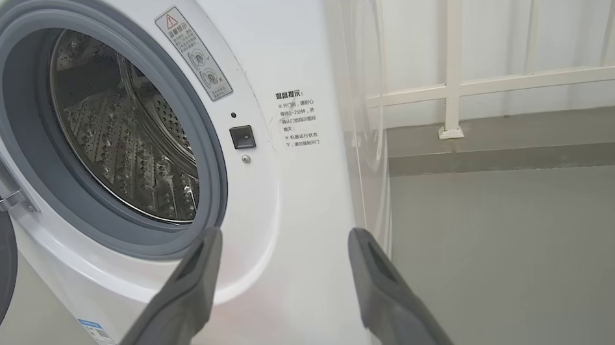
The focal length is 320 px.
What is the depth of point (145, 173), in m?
0.687
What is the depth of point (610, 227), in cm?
63.6
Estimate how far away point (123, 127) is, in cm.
67.1
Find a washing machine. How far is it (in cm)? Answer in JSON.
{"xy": [115, 94], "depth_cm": 65.9}
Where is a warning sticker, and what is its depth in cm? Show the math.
Pixel: (173, 23)
Edge pixels: (165, 13), (225, 95)
Size in pixels = √((225 - 165)² + (95 - 13)²) = 102 px
Actual size ≈ 8.2 cm
Distance = focal length × actual size / size in pixels = 320 × 8.2 / 102 = 25.7 cm
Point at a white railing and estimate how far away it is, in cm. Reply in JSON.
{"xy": [455, 89], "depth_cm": 88.8}
